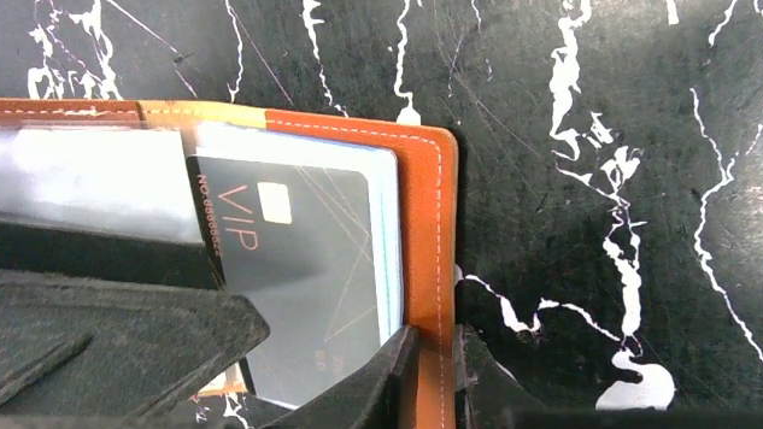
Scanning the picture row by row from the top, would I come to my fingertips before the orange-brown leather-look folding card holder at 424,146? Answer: No.
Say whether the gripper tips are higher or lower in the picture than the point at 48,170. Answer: Lower.
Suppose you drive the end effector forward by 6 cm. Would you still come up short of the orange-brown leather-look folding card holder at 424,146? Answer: No.
